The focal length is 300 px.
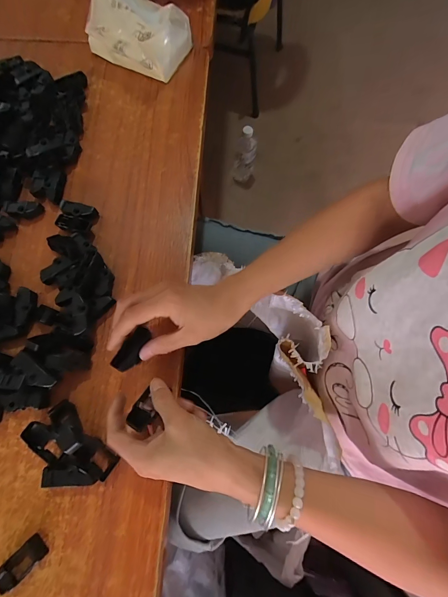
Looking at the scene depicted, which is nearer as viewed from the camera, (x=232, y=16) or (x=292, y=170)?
(x=232, y=16)

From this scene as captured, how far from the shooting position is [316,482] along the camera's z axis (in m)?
0.271

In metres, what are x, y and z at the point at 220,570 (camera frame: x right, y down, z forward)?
(-0.009, 0.583, 0.664)

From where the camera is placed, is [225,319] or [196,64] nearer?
[225,319]

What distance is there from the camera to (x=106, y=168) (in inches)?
15.53

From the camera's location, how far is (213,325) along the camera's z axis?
286mm

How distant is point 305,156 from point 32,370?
123.8cm

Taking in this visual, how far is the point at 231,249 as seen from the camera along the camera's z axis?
531 mm

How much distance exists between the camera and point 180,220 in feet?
1.260

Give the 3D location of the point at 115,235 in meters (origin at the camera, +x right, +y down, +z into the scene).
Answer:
(-0.139, -0.080, 0.371)

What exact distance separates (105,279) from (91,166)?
0.568 ft

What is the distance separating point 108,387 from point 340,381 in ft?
0.837

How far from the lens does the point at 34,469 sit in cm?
30.6

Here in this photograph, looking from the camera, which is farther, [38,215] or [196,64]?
[196,64]

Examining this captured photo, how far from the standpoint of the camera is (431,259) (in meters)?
0.210

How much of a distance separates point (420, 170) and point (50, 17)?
60.5 cm

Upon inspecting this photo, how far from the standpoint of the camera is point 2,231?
1.170 feet

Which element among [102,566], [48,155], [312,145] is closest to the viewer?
[102,566]

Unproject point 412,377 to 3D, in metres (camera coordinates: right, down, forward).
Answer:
(0.138, 0.058, 0.231)

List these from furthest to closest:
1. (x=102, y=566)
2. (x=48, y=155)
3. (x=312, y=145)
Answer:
(x=312, y=145)
(x=48, y=155)
(x=102, y=566)

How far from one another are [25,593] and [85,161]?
47.8 cm

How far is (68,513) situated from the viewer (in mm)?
299

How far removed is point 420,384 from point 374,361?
0.060 meters
